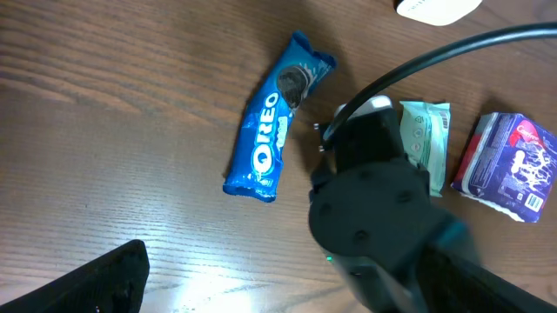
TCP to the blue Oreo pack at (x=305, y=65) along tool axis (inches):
9.6
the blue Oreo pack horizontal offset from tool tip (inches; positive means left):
-1.0
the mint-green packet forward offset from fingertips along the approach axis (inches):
10.7
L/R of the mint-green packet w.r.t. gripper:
right
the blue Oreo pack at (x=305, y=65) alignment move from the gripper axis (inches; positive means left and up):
[-1.0, 1.1]
